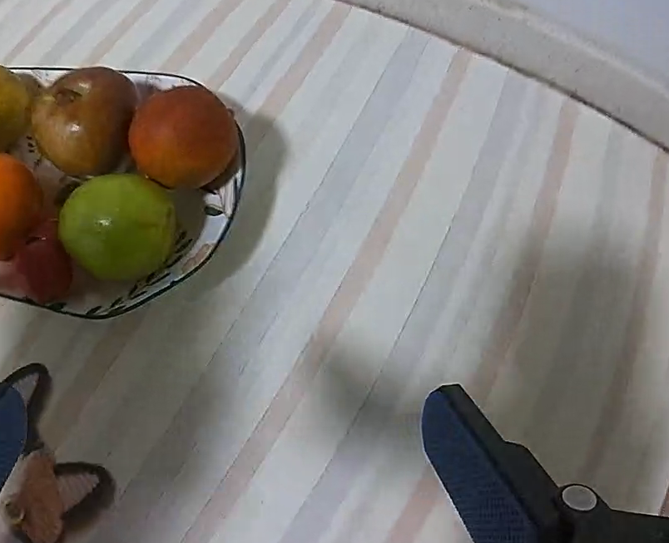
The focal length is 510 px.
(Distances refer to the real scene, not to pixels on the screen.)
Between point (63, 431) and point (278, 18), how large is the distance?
0.306 metres

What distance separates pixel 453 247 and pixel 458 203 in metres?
0.028

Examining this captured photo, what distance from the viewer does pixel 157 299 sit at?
0.260m

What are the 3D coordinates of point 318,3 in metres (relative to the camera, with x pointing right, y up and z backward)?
(-0.005, 0.197, -0.346)

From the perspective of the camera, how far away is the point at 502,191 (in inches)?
11.65

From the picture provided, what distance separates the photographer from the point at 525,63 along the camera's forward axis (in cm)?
32.6

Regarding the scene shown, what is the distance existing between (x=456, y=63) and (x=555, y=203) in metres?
0.117

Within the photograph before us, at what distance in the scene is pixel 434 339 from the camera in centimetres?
26.2

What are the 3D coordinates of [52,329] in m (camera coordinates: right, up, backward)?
(-0.152, -0.034, -0.250)

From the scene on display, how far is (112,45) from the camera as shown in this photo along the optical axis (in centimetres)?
32.7

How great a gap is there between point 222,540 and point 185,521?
20 mm

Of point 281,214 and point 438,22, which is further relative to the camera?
point 438,22

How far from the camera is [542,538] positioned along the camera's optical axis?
75mm

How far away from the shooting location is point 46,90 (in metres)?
0.237

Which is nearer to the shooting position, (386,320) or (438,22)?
(386,320)

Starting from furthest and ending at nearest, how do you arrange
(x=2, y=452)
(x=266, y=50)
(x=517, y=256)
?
(x=266, y=50)
(x=517, y=256)
(x=2, y=452)

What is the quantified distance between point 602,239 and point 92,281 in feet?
0.964

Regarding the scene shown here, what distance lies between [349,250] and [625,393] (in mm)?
182

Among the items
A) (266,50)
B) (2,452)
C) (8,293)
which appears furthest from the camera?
(266,50)

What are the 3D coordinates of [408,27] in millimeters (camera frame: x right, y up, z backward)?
(60, 173, -341)

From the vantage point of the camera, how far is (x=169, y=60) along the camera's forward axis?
32.2cm

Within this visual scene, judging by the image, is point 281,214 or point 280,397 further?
point 281,214

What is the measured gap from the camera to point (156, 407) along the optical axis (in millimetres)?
240
